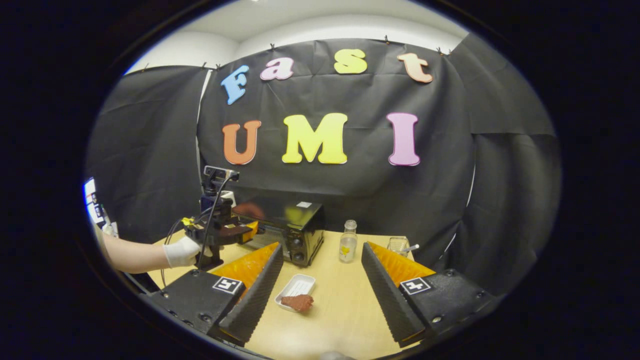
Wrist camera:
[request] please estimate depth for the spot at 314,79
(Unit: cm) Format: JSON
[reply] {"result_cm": 70.9}
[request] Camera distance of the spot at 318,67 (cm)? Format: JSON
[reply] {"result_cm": 68.3}
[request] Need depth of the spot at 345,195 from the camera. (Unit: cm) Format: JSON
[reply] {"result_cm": 80.0}
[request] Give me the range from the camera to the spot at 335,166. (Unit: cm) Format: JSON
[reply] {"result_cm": 78.7}
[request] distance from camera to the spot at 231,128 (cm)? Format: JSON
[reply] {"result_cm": 86.3}
